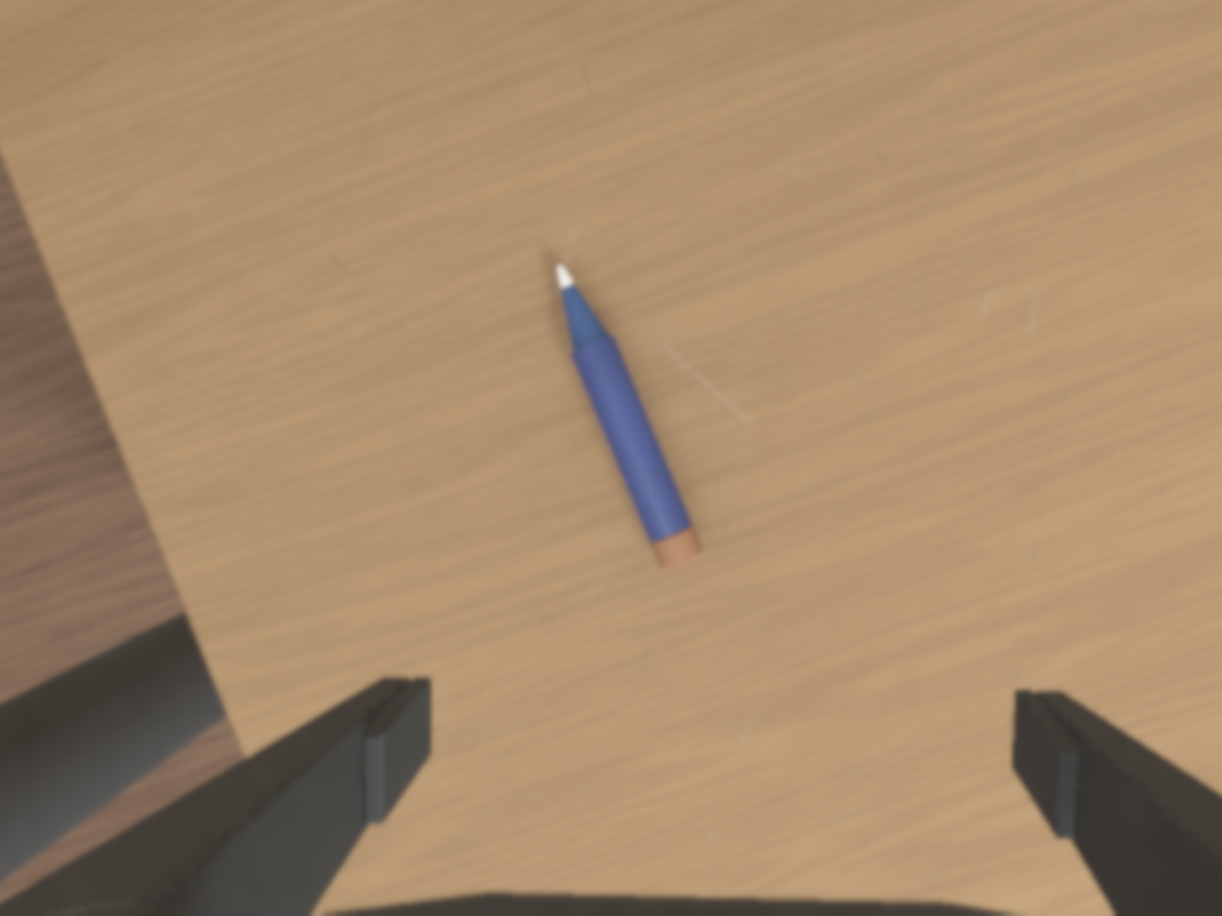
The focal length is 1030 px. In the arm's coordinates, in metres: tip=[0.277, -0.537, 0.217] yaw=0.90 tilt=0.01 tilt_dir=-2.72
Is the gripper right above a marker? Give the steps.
Marker: at (630, 433)
Where the gripper would land: (735, 474)
Offset right in the picture ≈ -0.037 m
Offset up in the picture ≈ 0.015 m
Picture right, in the arm's axes = (cos(yaw), sin(yaw)) = (cos(0.90), sin(0.90)) = (0.622, 0.783)
Picture up, in the arm's axes = (-sin(yaw), cos(yaw)) = (-0.783, 0.622)
Move = offset right · picture right + offset up · picture up = -0.037 · (0.622, 0.783) + 0.015 · (-0.783, 0.622) = (-0.035, -0.020) m
Target = tip + move = (0.277, -0.537) + (-0.035, -0.020) = (0.242, -0.557) m
Length of the move = √((-0.035)² + (-0.020)²) = 0.040 m
Lined up (within 0.02 m)? 0.040 ≥ 0.02, so no
